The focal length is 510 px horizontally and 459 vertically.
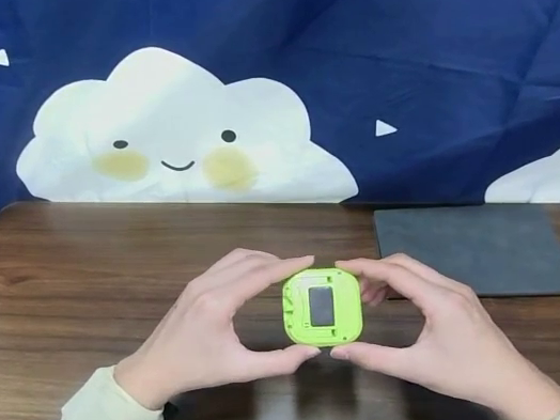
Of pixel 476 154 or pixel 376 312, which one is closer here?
pixel 376 312

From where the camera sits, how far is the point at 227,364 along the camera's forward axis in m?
0.372

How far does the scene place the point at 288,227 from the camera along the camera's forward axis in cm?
71.5

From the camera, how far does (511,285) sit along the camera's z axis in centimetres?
58.9

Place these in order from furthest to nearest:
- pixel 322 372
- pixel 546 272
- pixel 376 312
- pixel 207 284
1. pixel 546 272
2. pixel 322 372
3. pixel 376 312
4. pixel 207 284

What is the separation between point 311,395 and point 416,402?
10.6 cm

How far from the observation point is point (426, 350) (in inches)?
14.45

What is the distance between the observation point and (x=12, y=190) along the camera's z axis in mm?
746

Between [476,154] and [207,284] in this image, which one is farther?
[476,154]

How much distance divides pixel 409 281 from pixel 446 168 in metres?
0.289

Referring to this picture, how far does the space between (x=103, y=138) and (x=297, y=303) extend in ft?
1.313

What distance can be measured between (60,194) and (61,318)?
234mm

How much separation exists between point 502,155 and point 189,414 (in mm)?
477

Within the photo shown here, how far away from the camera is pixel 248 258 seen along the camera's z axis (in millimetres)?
420

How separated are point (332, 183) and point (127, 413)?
1.358 ft

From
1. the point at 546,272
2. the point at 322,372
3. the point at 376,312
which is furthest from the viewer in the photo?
the point at 546,272

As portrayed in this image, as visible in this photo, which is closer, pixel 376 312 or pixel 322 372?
pixel 376 312

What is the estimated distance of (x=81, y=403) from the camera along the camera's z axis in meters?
0.376

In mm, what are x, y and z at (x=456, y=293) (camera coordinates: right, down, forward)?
(129, 68, 375)

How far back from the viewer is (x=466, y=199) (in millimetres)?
705

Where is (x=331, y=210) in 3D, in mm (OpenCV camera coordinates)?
(73, 2, 736)

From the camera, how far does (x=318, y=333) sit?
0.394 m

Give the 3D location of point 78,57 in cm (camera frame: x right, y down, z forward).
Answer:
(-21.8, -18.2, 56.8)
